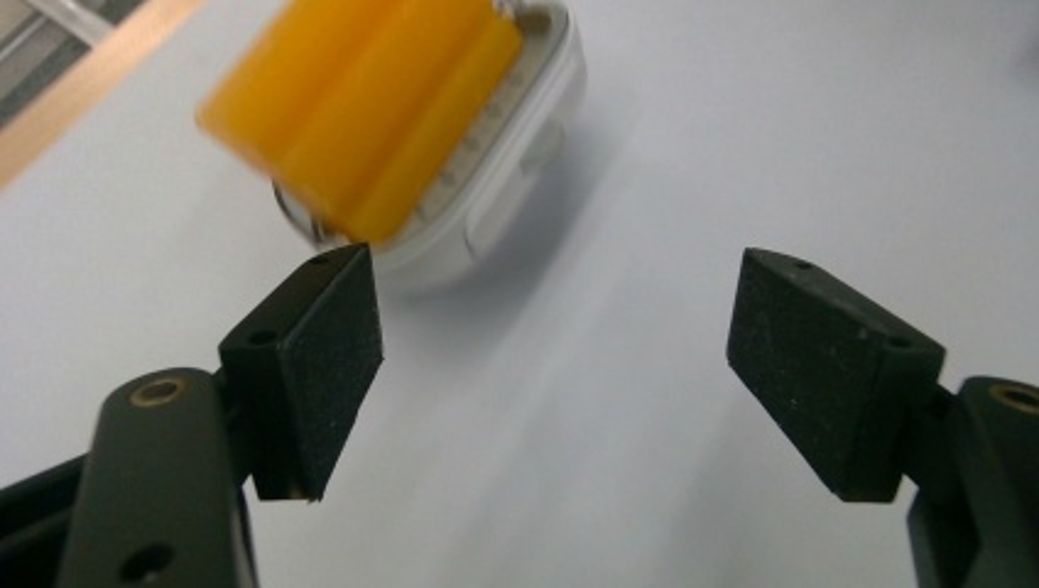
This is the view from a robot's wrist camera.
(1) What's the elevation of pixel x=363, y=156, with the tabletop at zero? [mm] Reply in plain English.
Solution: Pixel x=363, y=156 is 63mm above the tabletop.
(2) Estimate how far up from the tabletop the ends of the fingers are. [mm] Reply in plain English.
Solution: The fingertips are 108mm off the tabletop.
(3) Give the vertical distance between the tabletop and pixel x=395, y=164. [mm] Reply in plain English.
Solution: Pixel x=395, y=164 is 55mm above the tabletop.
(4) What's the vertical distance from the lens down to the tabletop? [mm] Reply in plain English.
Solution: The camera is 208mm above the tabletop.
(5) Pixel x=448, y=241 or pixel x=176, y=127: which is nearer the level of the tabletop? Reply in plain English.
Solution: Of pixel x=448, y=241 and pixel x=176, y=127, pixel x=176, y=127 is lower.
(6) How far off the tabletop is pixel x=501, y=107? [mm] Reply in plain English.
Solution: Relative to the tabletop, the height of pixel x=501, y=107 is 45mm.
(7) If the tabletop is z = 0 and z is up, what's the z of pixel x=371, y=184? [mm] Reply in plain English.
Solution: Measured up from the tabletop, pixel x=371, y=184 is at 57mm.
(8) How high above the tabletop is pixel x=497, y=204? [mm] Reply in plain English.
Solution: Pixel x=497, y=204 is 40mm above the tabletop.
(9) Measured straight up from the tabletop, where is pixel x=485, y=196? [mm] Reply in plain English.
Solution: Relative to the tabletop, the height of pixel x=485, y=196 is 45mm.
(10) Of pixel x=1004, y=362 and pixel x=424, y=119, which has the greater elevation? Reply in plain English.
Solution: Of pixel x=1004, y=362 and pixel x=424, y=119, pixel x=424, y=119 is higher.
